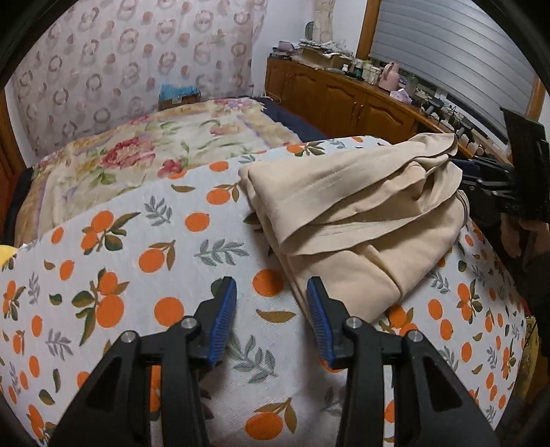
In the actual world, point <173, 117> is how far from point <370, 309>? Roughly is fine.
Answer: 45 inches
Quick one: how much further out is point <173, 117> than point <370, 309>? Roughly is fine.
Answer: 31 inches
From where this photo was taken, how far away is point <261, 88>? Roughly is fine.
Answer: 70 inches
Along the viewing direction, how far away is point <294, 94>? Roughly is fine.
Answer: 61 inches
